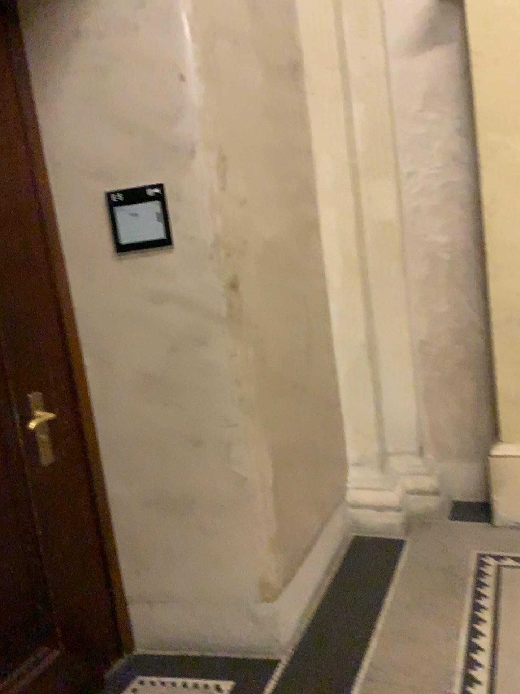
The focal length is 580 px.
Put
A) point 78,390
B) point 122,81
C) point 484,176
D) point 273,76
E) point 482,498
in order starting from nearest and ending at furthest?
point 122,81, point 78,390, point 273,76, point 484,176, point 482,498

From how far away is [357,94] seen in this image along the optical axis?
2.79 meters

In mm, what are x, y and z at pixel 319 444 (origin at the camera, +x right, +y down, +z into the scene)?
(284, 492, 2697)

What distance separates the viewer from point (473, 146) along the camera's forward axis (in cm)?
272

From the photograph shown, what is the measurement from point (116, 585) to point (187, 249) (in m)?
1.30

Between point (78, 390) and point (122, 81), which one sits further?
point (78, 390)

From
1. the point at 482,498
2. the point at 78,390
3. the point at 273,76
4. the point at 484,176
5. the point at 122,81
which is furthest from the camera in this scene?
the point at 482,498

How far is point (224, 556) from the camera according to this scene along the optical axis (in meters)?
2.08

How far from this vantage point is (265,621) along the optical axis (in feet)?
6.92

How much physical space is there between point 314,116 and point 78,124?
3.97 ft

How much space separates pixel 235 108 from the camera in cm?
209

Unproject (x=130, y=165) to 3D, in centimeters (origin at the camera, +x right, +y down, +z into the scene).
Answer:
(-43, -58, 191)

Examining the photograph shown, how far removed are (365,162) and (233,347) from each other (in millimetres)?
1419

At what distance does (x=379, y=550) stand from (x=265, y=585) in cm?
78

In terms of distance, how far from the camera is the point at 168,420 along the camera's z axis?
2039 millimetres

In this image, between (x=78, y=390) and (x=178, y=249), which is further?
(x=78, y=390)

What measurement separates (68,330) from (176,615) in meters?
1.14

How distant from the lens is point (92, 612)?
2.09m

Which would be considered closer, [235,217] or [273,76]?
[235,217]

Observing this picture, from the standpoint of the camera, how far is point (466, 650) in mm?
1946

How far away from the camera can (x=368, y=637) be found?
2070 mm

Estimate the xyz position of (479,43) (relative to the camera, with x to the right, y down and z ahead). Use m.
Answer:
(0.96, -1.29, 2.52)

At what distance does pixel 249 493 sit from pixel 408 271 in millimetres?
1569
